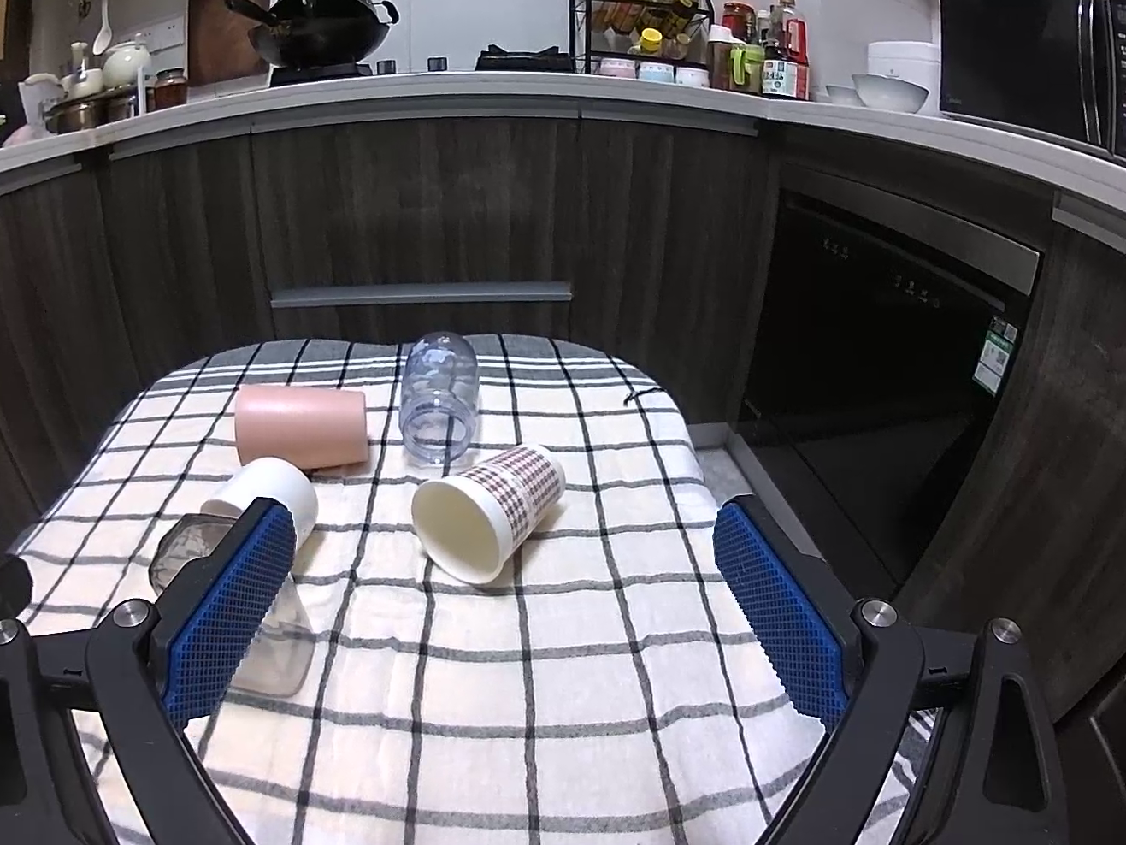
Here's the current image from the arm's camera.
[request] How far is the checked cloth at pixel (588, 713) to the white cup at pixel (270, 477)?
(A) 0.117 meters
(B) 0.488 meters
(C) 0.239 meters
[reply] (C)
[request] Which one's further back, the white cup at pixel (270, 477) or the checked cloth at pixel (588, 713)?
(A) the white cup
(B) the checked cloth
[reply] (A)
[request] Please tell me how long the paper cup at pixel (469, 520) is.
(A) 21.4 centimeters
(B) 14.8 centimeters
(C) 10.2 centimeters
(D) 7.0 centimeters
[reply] (C)
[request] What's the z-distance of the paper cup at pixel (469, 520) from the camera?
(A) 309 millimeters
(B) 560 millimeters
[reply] (A)
